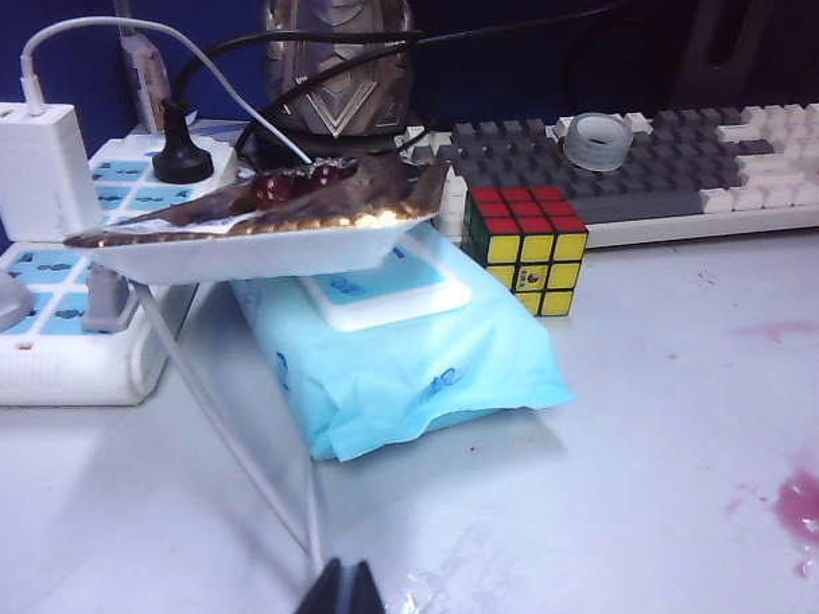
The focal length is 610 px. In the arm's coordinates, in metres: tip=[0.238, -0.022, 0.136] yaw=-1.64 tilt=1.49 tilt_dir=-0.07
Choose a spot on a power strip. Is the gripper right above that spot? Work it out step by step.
Power strip: at (43, 362)
Going straight down, the gripper lands: below the picture
Error right in the picture ~ -0.153 m
Error up in the picture ~ 0.156 m
Picture right, in the arm's axes = (cos(yaw), sin(yaw)) = (cos(-1.64), sin(-1.64)) = (-0.069, -0.998)
Picture up, in the arm's axes = (-sin(yaw), cos(yaw)) = (0.998, -0.069)
Move = error right * picture right + error up * picture up = -0.153 * (-0.069, -0.998) + 0.156 * (0.998, -0.069) = (0.166, 0.142) m
Target = tip + move = (0.238, -0.022) + (0.166, 0.142) = (0.404, 0.120) m
Distance to move = sqrt(0.166**2 + 0.142**2) = 0.218 m
Lined up (within 0.02 m)? 0.218 >= 0.02, so no
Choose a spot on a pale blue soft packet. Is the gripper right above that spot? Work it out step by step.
Pale blue soft packet: at (367, 389)
Going straight down, the gripper lands: below the picture
Error right in the picture ~ -0.009 m
Error up in the picture ~ 0.125 m
Picture right, in the arm's axes = (cos(yaw), sin(yaw)) = (cos(-1.64), sin(-1.64)) = (-0.069, -0.998)
Picture up, in the arm's axes = (-sin(yaw), cos(yaw)) = (0.998, -0.069)
Move = error right * picture right + error up * picture up = -0.009 * (-0.069, -0.998) + 0.125 * (0.998, -0.069) = (0.125, 0.000) m
Target = tip + move = (0.238, -0.022) + (0.125, 0.000) = (0.363, -0.022) m
Distance to move = sqrt(0.125**2 + 0.000**2) = 0.125 m
Lined up (within 0.02 m)? 0.125 >= 0.02, so no
